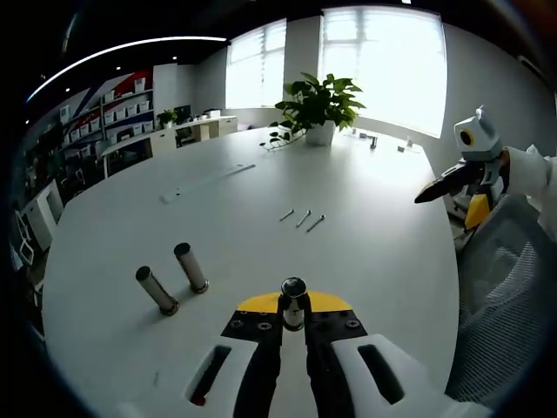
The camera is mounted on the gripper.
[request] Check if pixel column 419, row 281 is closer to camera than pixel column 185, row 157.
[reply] Yes
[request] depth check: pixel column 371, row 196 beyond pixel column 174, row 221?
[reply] Yes
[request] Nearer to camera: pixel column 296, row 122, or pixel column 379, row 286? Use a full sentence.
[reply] When pixel column 296, row 122 and pixel column 379, row 286 are compared by distance to the camera, the closer is pixel column 379, row 286.
